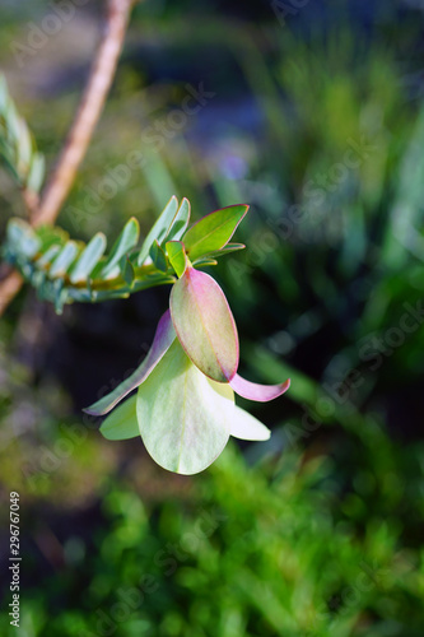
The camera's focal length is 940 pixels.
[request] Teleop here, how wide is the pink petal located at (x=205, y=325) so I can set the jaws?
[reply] Probably around 10 mm.
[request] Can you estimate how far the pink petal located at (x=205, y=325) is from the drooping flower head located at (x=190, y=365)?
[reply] Around 14 mm, point to point.
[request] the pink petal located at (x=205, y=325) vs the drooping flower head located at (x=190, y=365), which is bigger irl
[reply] The drooping flower head is the larger one.
